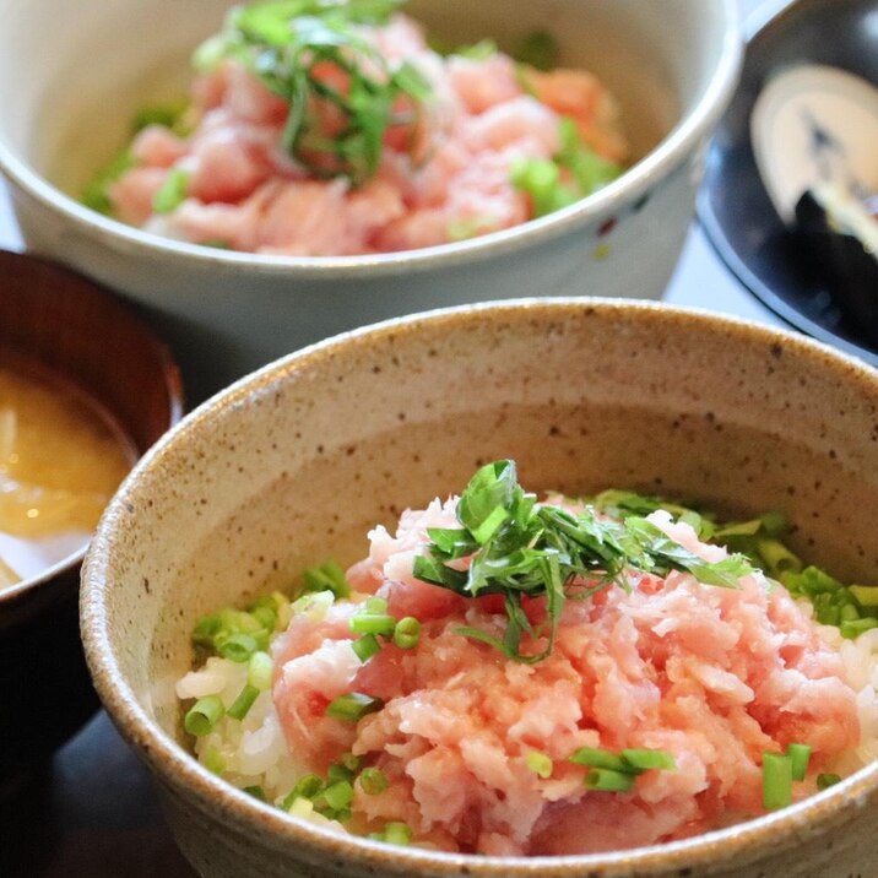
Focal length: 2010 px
Which of point (651, 318) and point (805, 746) is at the front, depth-wise? Point (805, 746).
Determine whether the green herb garnish at pixel (548, 556) or point (330, 352) is closer to the camera. The green herb garnish at pixel (548, 556).
How much distance lies between the green herb garnish at pixel (548, 556) and point (330, 352), point to point in meters? About 0.065 m.
Estimate how far from the lens the green scallion slice at pixel (776, 781) is. In meters, please. About 0.293 m.
How far back from the lens is point (34, 191) in meters? About 0.412 m.
